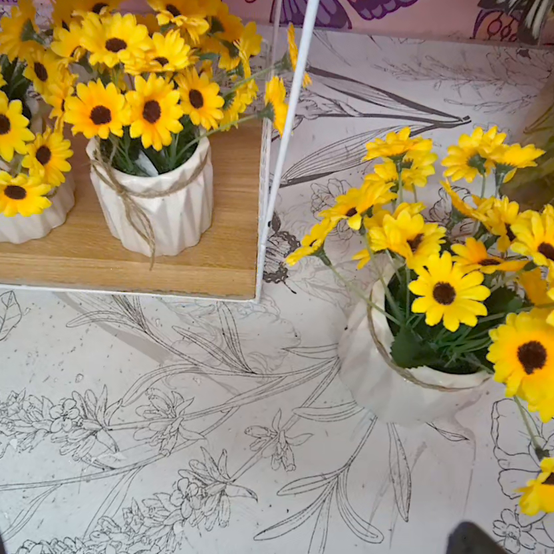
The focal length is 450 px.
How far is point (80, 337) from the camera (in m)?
0.345
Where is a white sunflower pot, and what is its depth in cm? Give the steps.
Location: (173, 197)
Opposite edges: (98, 198), (213, 195)
Span in the image = √((213 − 98)² + (198 − 195)²) = 115 px
Physical span ≈ 7.9 cm
Distance = focal length × physical span / span in the image = 450 × 7.9 / 115 = 30.9 cm
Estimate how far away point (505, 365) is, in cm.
19.9
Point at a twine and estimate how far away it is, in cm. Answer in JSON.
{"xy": [134, 211], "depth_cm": 30.1}
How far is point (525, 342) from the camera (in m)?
0.201
